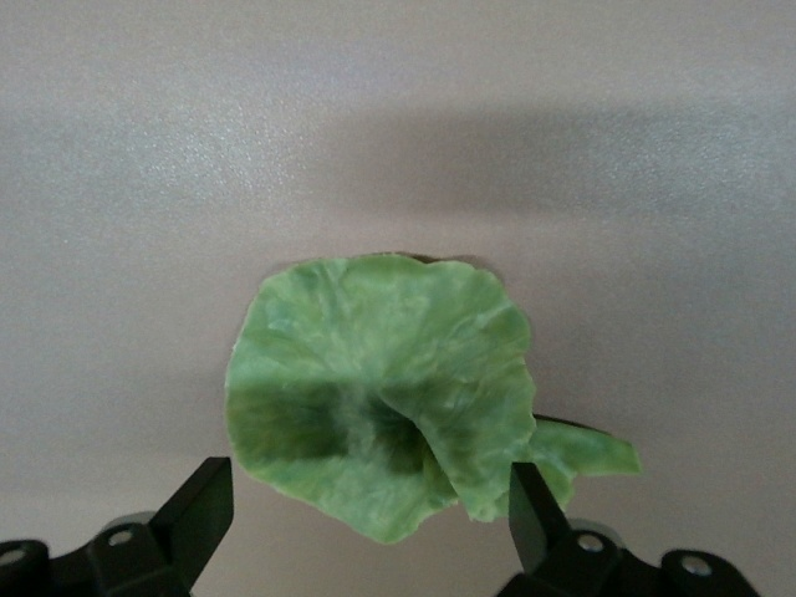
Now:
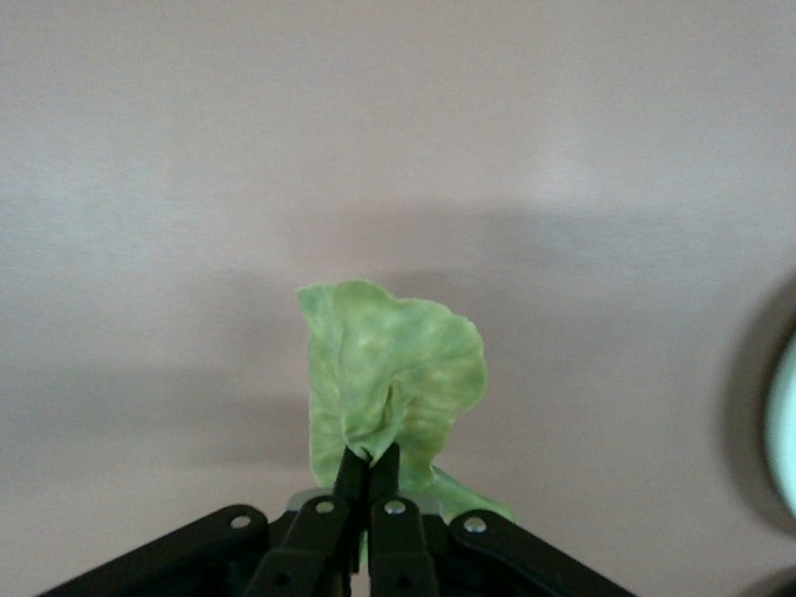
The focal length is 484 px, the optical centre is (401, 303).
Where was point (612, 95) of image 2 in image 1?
out of view
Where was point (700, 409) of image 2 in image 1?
out of view
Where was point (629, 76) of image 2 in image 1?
out of view
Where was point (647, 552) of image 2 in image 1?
out of view
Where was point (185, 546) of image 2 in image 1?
on the gripper
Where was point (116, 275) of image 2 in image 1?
[412, 206]
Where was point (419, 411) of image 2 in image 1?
moved
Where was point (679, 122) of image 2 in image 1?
out of view
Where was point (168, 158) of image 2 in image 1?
[496, 21]
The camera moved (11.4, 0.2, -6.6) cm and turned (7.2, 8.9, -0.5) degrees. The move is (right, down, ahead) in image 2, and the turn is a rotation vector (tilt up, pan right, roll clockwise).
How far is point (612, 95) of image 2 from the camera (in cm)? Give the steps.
In image 1: out of view, so can't triangulate
Depth ~ 24.7 cm
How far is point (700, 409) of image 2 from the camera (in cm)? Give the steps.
In image 1: out of view, so can't triangulate
Depth ~ 28.4 cm
